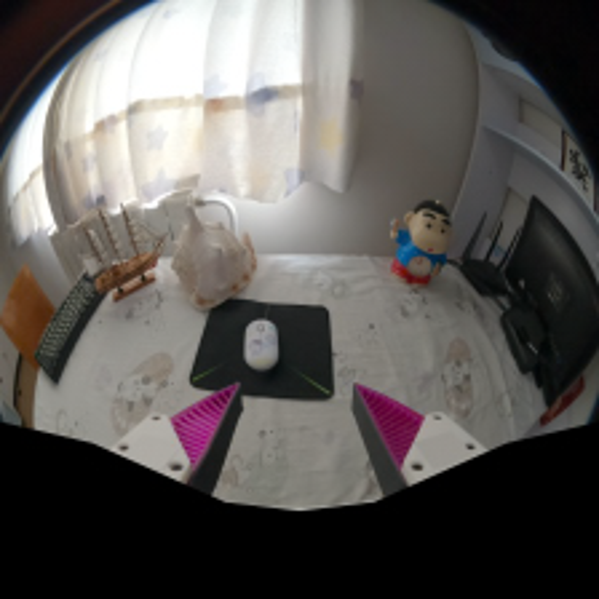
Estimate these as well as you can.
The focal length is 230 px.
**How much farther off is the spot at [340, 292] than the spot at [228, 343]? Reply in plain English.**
From the viewpoint, the spot at [340, 292] is farther than the spot at [228, 343] by approximately 11.6 centimeters.

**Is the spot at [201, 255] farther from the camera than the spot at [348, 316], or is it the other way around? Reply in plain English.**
Seen from the camera, of the spot at [201, 255] and the spot at [348, 316] the further one is the spot at [348, 316].

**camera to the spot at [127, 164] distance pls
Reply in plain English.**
Seen from the camera, the spot at [127, 164] lies at a depth of 49.1 centimeters.

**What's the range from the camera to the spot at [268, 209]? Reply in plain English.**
The spot at [268, 209] appears at a camera distance of 77.8 centimeters.

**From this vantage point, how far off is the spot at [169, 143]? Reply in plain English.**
The picture puts the spot at [169, 143] at a depth of 49.8 centimeters.

